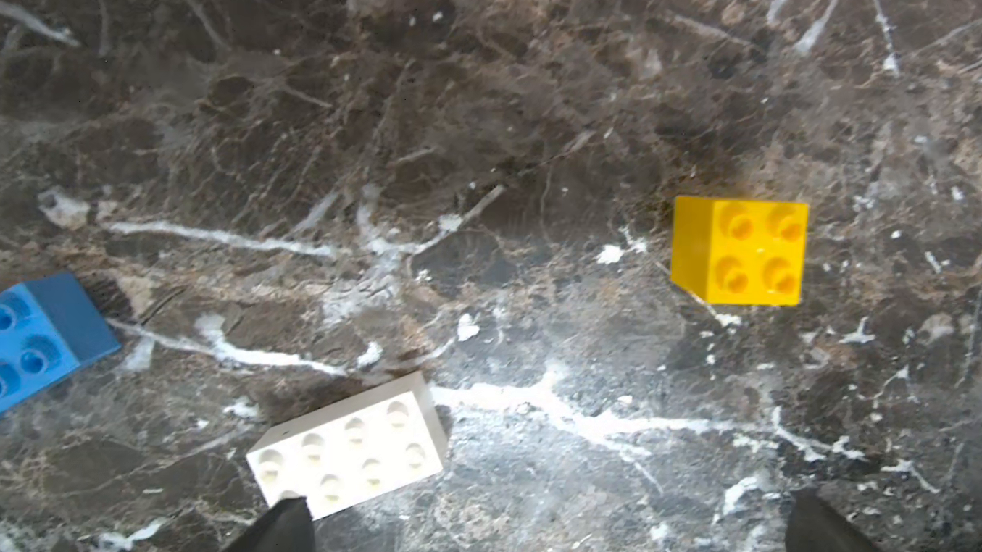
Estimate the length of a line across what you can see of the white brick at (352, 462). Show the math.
Real span ≈ 3.6 cm
Edge pixels: (331, 405), (367, 500)
Apparent span = √((367 - 331)² + (500 - 405)²) = 102 px
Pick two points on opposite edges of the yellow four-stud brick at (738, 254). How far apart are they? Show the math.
Real span ≈ 3.2 cm
Edge pixels: (735, 305), (742, 199)
Apparent span = √((742 - 735)² + (305 - 199)²) = 106 px
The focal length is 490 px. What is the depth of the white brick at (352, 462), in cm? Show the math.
Distance from the camera = focal length × real span / apparent span = 490 × 3.6 / 102 = 17.3 cm
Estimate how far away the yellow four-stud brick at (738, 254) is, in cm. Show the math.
Distance from the camera = focal length × real span / apparent span = 490 × 3.2 / 106 = 14.8 cm
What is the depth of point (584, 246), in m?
0.193
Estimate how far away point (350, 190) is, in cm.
18.3
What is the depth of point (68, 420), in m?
0.188
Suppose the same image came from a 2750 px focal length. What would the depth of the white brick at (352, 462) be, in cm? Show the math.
Distance from the camera = focal length × real span / apparent span = 2750 × 3.6 / 102 = 97.1 cm
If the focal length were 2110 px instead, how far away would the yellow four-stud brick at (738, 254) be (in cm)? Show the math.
Distance from the camera = focal length × real span / apparent span = 2110 × 3.2 / 106 = 63.7 cm
